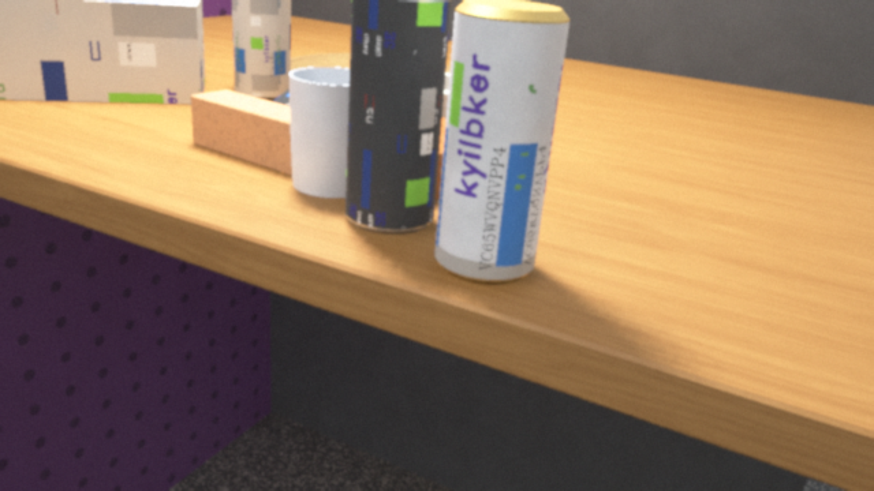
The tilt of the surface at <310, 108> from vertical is 1°.
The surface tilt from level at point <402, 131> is 90°.
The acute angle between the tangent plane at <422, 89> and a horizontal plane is 90°.
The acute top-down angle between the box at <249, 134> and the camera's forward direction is 57°.
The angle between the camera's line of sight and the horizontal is 23°.
